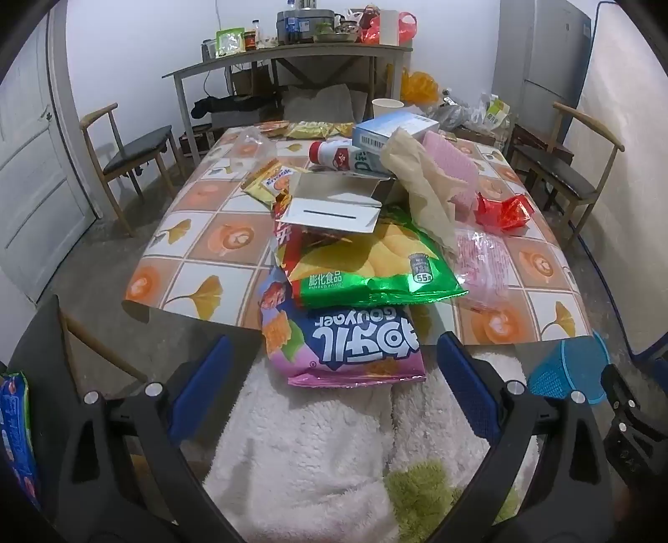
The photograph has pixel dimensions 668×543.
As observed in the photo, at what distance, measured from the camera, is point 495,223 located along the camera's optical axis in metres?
0.28

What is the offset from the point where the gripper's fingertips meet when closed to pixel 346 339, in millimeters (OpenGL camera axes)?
(8, -18, -46)

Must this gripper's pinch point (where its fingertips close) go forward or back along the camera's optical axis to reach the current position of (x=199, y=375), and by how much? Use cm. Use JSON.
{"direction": "back", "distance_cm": 5.6}

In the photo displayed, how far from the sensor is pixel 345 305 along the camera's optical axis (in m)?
0.19

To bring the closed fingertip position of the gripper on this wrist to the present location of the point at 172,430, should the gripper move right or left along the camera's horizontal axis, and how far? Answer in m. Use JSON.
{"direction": "left", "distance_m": 0.046}

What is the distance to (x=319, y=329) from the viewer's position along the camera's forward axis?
0.609ft

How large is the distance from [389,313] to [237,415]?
16.5 cm

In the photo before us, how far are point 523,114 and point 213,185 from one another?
6.580 ft

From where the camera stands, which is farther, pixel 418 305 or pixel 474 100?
pixel 474 100

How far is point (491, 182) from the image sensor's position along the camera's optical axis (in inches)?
16.61

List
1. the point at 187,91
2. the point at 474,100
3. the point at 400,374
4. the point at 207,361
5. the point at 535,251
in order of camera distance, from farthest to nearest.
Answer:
the point at 474,100 > the point at 187,91 > the point at 535,251 > the point at 400,374 > the point at 207,361

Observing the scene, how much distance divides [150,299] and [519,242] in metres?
0.48

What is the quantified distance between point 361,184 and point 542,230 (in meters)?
0.35

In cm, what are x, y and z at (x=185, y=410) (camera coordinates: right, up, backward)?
(-4.7, -4.5, -6.1)

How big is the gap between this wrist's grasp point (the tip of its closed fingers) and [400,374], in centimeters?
8.2

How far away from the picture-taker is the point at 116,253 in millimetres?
970

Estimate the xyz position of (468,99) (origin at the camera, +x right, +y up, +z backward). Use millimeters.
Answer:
(1207, 1498, -1725)

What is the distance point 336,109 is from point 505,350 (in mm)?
1604

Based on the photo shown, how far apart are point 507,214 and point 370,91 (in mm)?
1636

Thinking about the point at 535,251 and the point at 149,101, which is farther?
the point at 149,101

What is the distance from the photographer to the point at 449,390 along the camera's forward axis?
0.21 meters

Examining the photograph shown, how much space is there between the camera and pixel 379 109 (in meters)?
0.50

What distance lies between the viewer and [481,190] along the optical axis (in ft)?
1.29

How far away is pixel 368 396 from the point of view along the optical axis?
0.677 ft

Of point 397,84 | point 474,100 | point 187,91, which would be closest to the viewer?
point 397,84

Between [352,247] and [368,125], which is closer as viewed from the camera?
[352,247]

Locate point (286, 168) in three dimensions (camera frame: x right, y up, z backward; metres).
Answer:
(-0.075, 0.149, -0.374)
